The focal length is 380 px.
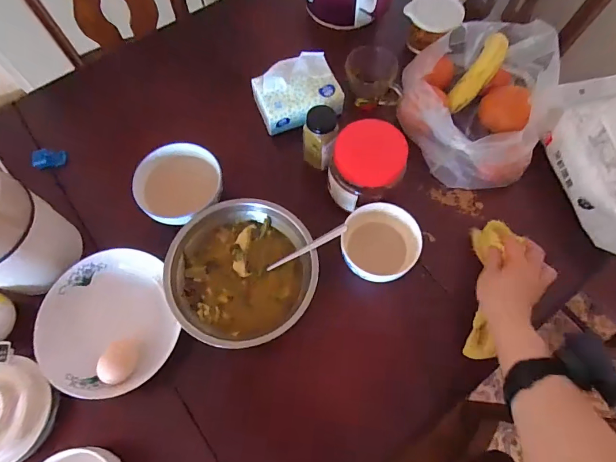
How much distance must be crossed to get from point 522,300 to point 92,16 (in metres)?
1.278

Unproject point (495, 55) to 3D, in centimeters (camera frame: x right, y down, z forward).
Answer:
(30.3, -28.3, 61.6)

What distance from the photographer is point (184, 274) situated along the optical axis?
20.47 inches

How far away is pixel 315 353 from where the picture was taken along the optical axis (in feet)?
1.868

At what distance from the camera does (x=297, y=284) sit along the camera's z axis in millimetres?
521

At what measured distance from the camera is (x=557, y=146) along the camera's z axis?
58.1 centimetres

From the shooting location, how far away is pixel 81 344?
1.666 ft

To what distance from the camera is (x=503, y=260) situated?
0.509m

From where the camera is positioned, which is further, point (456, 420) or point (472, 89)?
point (456, 420)

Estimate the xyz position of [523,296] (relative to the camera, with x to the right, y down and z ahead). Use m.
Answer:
(0.261, 0.080, 0.464)

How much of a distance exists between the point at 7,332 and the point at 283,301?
0.372 meters

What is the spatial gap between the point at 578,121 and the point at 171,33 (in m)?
1.122

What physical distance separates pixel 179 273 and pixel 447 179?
42.8 centimetres

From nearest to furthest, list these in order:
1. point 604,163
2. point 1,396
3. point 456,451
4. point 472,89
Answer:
point 1,396 < point 604,163 < point 472,89 < point 456,451

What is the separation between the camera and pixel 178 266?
515 millimetres

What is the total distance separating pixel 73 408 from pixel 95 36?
107.4 cm

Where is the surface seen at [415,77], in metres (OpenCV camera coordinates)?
(0.168, -0.240, 0.597)

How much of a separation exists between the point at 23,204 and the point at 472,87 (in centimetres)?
66.6

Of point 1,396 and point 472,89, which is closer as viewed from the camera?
point 1,396

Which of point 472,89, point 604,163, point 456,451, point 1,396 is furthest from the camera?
point 456,451

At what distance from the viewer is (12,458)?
1.450ft

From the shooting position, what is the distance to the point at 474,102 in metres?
0.653
